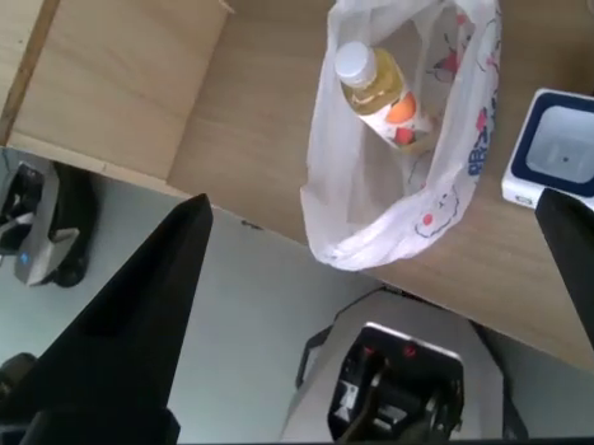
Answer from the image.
In reality, the white cap is 39mm wide.
The physical width of the bottle comes out to 62mm.
Seen from the camera, the bottle lies at a depth of 422mm.
Of the bag and the white cap, the one nearer the lens is the white cap.
